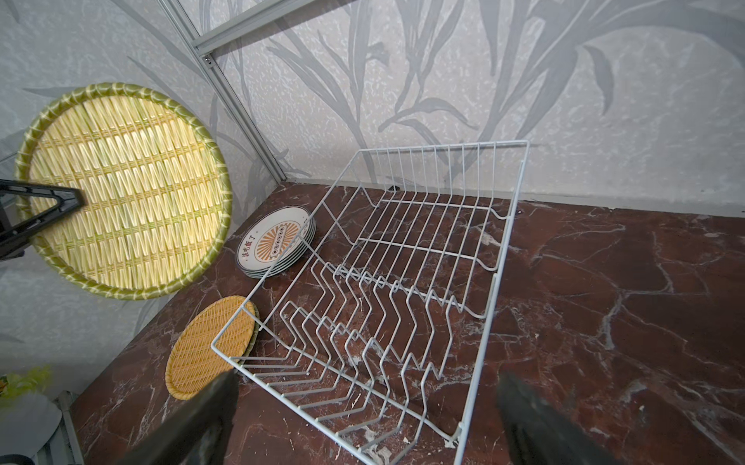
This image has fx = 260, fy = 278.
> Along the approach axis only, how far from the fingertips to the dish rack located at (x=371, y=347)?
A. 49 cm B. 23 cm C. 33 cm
B
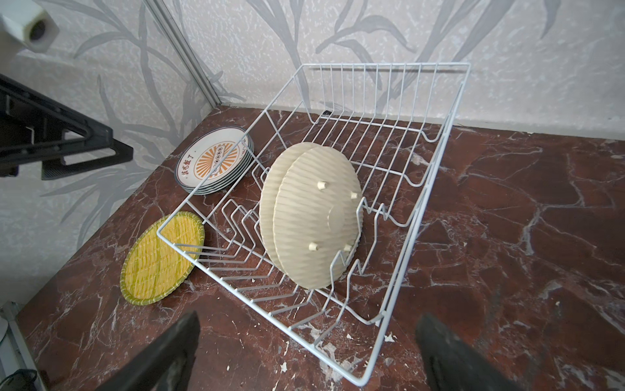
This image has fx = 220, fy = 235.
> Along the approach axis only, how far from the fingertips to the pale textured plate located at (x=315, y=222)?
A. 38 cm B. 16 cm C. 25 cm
B
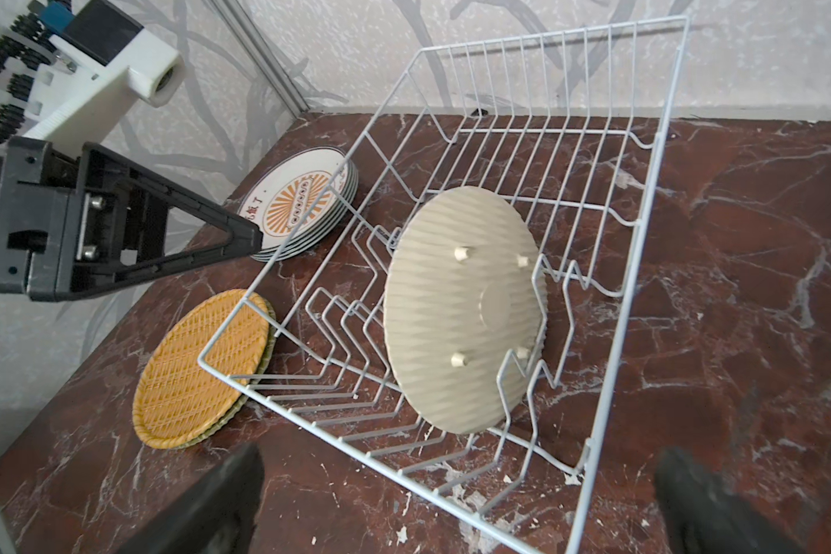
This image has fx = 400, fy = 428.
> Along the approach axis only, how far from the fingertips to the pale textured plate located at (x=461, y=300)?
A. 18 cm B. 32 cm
A
